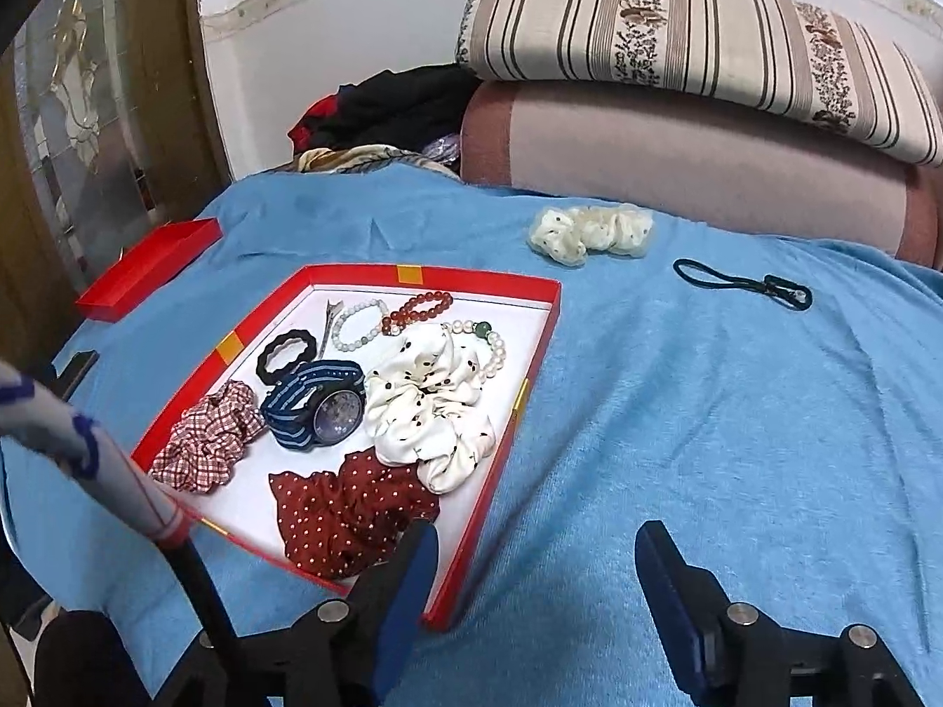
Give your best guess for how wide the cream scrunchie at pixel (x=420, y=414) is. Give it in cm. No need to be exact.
8
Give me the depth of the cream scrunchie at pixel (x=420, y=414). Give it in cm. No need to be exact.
21
